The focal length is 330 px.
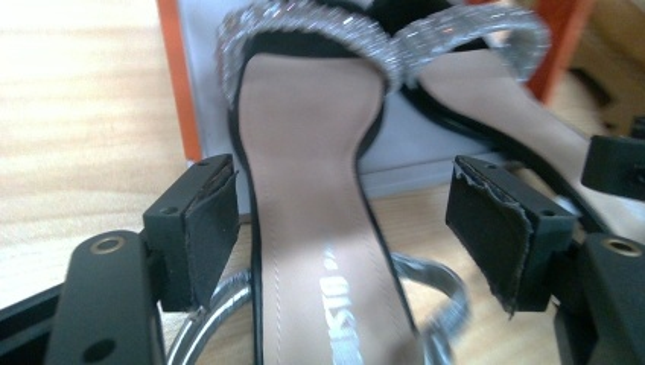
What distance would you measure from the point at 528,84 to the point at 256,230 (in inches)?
8.94

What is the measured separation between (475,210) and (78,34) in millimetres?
218

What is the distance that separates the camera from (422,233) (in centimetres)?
18.1

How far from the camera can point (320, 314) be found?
0.103 metres

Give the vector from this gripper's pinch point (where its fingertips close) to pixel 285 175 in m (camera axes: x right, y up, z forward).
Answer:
(-0.020, -0.002, 0.030)

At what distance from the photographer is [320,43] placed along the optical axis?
18.1 cm

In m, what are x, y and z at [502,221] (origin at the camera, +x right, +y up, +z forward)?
(0.042, -0.009, 0.077)

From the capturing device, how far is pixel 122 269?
61 millimetres

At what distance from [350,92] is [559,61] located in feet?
0.485

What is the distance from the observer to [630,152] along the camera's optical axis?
0.128 meters

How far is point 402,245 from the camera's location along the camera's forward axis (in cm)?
17.5

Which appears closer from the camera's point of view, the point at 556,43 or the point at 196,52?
the point at 196,52

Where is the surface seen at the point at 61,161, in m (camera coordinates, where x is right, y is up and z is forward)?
(-0.119, 0.009, 0.150)

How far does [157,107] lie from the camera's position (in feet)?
0.571

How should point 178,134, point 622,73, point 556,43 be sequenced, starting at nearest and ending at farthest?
point 178,134 → point 556,43 → point 622,73

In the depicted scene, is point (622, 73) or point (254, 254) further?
point (622, 73)

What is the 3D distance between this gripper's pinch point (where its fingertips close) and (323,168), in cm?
3.8

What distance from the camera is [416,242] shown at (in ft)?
0.585

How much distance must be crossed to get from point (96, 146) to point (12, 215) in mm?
42

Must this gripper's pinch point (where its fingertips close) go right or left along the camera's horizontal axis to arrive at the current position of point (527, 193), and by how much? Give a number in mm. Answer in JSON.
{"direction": "right", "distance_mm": 43}

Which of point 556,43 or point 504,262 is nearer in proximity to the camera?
point 504,262

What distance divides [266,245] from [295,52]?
114mm

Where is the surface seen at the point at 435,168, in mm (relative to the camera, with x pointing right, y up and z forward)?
(66, 8, 192)

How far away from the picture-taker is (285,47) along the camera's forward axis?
6.99 inches

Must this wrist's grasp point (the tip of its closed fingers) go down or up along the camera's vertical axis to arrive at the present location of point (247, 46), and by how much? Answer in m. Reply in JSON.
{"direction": "up", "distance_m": 0.062}

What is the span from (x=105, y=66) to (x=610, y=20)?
35.1cm

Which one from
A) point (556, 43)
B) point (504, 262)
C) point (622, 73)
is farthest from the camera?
point (622, 73)
